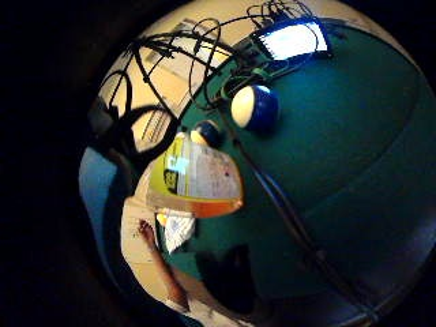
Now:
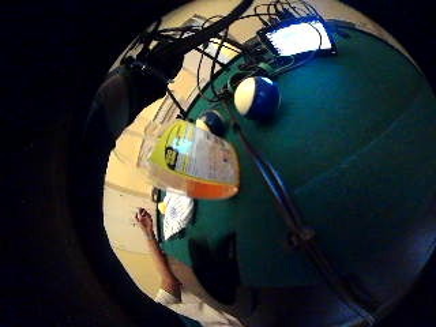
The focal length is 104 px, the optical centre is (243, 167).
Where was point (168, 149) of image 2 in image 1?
[166, 172]
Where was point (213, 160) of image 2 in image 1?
[214, 176]
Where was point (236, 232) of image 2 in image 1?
[244, 244]
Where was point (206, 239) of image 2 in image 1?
[212, 251]
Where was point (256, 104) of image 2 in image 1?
[256, 115]
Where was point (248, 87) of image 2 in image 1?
[247, 99]
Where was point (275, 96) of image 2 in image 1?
[275, 106]
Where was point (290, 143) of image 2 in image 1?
[292, 155]
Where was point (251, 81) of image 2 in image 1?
[248, 91]
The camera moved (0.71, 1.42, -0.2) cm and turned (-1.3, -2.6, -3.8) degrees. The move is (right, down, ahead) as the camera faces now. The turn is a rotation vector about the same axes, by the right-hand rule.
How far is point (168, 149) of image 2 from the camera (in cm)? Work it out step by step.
In image 1: (166, 172)
Lens distortion: too large to triangulate
Depth ≈ 7.9 cm
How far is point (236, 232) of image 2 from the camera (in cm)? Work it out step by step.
In image 1: (244, 244)
Lens distortion: too large to triangulate
Depth ≈ 11.7 cm
